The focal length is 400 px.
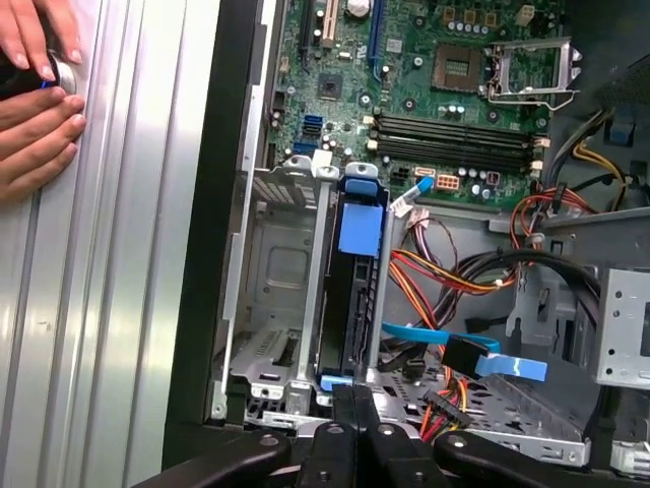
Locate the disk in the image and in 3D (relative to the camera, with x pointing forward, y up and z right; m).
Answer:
(340, 316), at (0.219, -0.037, 0.009)

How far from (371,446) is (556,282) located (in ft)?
0.87

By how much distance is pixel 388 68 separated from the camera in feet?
1.15

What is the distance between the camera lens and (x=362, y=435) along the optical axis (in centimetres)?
11.8

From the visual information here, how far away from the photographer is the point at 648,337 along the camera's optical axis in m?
0.21

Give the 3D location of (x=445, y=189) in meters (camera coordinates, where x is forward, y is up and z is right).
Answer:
(0.354, 0.053, 0.106)

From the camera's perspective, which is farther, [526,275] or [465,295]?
[465,295]

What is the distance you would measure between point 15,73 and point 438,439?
1.370 feet

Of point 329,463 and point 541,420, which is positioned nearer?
point 329,463

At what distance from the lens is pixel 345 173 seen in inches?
8.45

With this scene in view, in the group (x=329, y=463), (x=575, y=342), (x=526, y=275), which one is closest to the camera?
(x=329, y=463)

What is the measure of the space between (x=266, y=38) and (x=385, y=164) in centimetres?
17.4

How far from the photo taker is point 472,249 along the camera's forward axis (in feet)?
1.20

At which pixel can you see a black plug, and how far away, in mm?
(462, 356), 163 mm

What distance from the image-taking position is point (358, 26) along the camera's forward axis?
0.36 meters

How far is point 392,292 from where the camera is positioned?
37.1 cm

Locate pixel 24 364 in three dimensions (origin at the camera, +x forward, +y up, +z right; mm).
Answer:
(376, -109, -284)

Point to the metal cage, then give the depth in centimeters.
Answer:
[275,264], 37.1 centimeters

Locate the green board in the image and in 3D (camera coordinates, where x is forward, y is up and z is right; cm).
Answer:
(447,92), at (35.7, 14.1, 11.0)

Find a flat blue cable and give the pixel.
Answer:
(437,333)

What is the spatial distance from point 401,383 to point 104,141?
343mm

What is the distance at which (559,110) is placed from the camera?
0.36m
